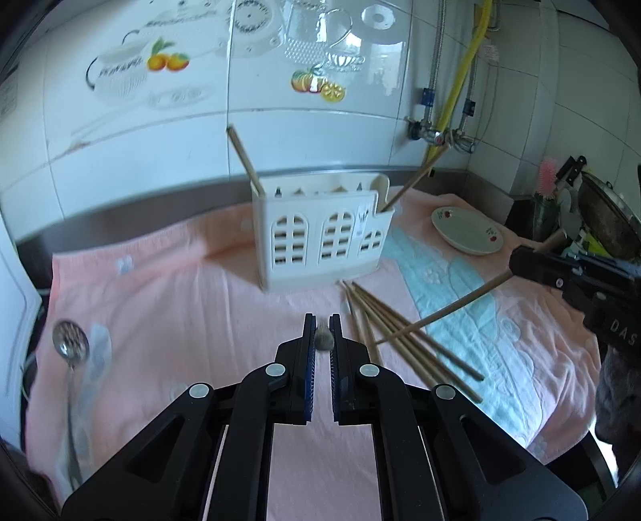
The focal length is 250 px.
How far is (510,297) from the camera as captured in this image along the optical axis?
1.177 ft

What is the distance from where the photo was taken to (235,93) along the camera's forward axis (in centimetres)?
28.9

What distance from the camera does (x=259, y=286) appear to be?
0.340 m

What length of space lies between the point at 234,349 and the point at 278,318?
0.228 ft

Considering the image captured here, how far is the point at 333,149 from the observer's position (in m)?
0.422

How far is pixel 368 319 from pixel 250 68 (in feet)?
1.311

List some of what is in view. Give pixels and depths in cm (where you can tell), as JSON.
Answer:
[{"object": "white utensil holder", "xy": [321, 237], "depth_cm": 30.3}, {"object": "slotted metal spoon", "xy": [70, 345]}, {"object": "wooden chopstick", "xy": [323, 341]}, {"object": "pan", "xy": [609, 221]}, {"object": "small dish", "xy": [467, 237], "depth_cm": 49.9}]

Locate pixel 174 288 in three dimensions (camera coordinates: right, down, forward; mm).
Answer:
(-215, 43, 310)

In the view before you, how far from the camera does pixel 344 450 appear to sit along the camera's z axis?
0.591ft

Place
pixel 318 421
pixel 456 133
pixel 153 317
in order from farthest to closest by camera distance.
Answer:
1. pixel 456 133
2. pixel 153 317
3. pixel 318 421

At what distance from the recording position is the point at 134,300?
0.274m

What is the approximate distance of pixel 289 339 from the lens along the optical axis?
278 mm

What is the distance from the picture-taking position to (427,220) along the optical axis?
526 mm

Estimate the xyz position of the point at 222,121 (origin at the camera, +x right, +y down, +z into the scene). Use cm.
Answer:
(-15.1, -20.7, 30.8)

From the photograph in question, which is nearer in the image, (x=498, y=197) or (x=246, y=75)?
(x=246, y=75)

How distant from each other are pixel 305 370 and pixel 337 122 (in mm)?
421

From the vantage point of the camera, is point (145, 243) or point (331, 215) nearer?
point (331, 215)

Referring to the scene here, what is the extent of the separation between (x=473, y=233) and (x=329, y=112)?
0.419 meters
